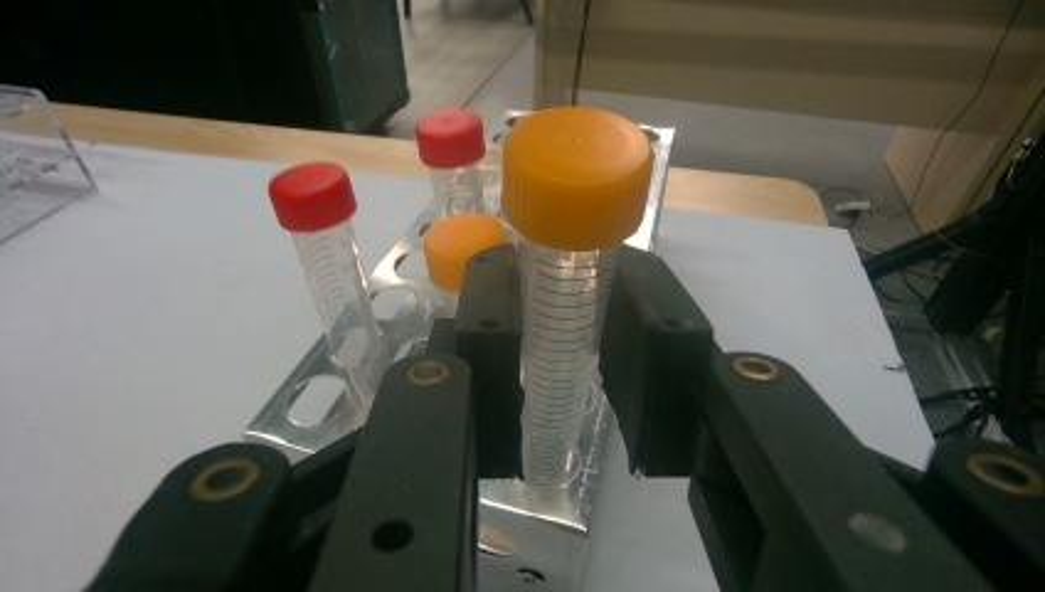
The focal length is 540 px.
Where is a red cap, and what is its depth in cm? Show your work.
Pixel: (309, 191)
Endpoints: (274, 209), (349, 184)
Apparent span = √((349 - 274)² + (209 - 184)²) = 79 px
Real span ≈ 2.0 cm
Distance from the camera = focal length × real span / apparent span = 540 × 2.0 / 79 = 13.7 cm
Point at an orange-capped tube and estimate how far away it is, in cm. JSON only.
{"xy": [577, 154], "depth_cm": 6.5}
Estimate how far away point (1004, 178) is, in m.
1.039
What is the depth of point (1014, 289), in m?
1.059
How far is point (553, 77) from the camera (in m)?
1.469
